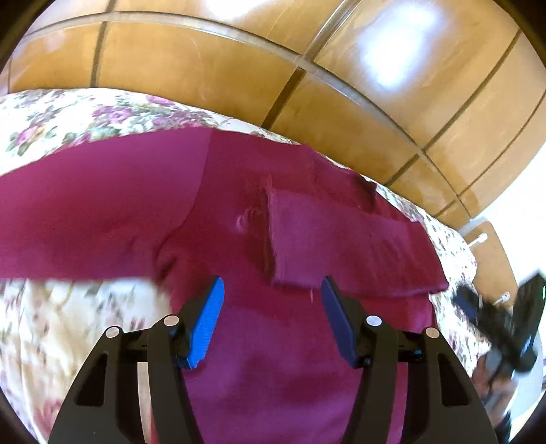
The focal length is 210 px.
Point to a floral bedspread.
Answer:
[68,115]

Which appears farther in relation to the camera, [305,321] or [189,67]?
[189,67]

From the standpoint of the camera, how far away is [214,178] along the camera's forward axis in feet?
0.650

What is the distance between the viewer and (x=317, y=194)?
0.259 meters

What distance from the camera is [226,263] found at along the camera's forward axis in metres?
0.159

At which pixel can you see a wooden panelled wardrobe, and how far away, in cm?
(307,61), 31.1 cm

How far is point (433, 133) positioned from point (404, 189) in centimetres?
23.9

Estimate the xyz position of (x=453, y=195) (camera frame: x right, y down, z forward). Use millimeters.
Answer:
(780, -140, 656)

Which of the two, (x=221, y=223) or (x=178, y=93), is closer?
(x=221, y=223)

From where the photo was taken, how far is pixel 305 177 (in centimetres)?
26.4

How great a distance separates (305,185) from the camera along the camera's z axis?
0.256 meters

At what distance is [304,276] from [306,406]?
0.111m

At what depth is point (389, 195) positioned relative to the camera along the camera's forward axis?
442mm

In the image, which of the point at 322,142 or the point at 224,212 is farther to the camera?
the point at 322,142

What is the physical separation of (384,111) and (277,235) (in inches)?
17.54

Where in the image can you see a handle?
(483, 237)

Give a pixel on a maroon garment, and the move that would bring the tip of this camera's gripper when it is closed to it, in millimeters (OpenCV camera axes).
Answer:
[273,212], offset (0, -49, 63)

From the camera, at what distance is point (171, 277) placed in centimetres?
13.9

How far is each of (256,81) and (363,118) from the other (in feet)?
0.856

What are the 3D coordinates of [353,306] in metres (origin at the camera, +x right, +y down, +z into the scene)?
(0.036, 0.036, 0.086)

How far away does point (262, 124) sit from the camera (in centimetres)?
42.4
